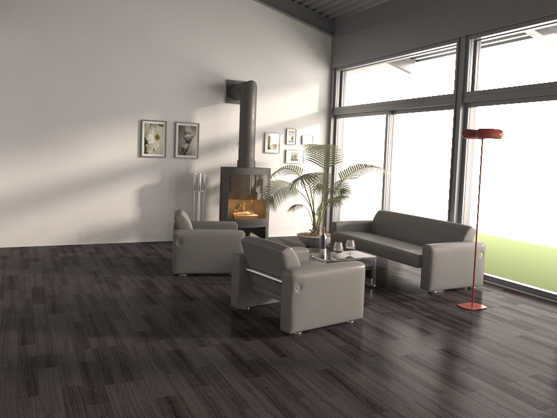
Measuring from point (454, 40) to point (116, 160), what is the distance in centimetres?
518

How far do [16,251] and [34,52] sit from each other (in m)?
2.81

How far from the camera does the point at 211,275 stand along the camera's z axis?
6319 millimetres

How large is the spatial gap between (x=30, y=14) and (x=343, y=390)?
682 cm

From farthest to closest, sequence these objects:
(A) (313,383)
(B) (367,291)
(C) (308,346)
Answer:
(B) (367,291) > (C) (308,346) > (A) (313,383)

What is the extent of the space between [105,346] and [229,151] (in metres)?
5.34

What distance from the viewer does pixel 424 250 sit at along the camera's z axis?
5830 millimetres

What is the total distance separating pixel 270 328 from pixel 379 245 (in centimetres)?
244

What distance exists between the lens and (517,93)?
5.98 m

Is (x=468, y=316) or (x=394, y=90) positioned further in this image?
(x=394, y=90)

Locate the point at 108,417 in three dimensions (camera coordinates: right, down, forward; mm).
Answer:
(-926, 1134, 2939)

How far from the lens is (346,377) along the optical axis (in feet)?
11.7

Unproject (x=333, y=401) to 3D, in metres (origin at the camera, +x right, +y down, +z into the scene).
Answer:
(0.33, 1.15, 3.22)

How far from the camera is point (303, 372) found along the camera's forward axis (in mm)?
3608

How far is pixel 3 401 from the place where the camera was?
3.09 meters

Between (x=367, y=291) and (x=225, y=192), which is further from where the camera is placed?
(x=225, y=192)

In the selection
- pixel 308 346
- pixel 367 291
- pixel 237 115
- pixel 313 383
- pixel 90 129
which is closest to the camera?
pixel 313 383

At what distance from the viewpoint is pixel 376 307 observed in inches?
205

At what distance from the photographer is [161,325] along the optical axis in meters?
4.48

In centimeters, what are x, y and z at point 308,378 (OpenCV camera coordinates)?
(19, 112, 352)

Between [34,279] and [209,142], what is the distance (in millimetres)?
3756

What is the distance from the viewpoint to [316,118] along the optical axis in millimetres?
9562

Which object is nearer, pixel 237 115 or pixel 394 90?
pixel 237 115
